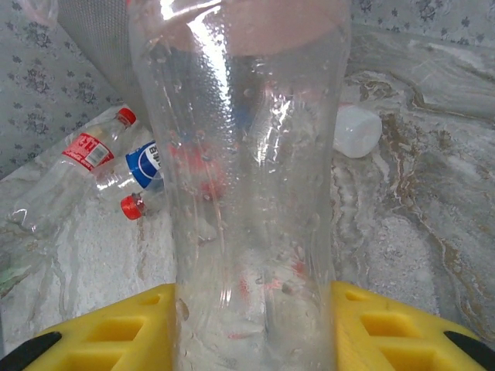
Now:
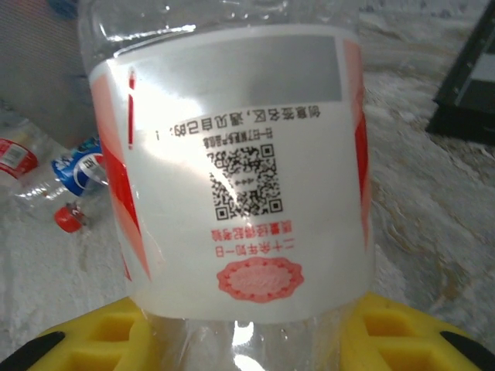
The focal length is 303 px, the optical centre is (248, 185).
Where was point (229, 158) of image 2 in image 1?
out of view
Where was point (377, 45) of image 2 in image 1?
[472, 87]
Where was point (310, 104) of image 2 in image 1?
out of view
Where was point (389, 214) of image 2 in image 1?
[468, 289]
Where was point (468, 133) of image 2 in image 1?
out of view
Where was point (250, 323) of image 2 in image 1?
out of view
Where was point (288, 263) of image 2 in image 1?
out of view
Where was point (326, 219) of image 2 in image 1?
out of view
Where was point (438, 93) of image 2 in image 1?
out of view
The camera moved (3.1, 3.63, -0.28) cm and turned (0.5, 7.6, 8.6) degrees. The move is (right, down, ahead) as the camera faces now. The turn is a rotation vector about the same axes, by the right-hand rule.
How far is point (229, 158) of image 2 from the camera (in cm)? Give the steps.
In image 1: out of view, so can't triangulate
Depth by eye: about 5.8 cm
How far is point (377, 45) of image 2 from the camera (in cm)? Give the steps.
In image 1: (472, 87)
Lens distortion: small
Corrected for the turn = (472, 87) rotated by (-0.5, -7.6, -8.6) degrees = (400, 71)
Disparity in y = 71 - 45 = 26 px
Pixels from centre = 71 - 185 = -114 px
Depth = (focal length * move down - pixels from centre * move ahead) / disparity = (303 * 3.63 - (-114) * (-0.28)) / 26 = (1099.89 - 31.92) / 26 = 1067.97 / 26 = 41.1 cm
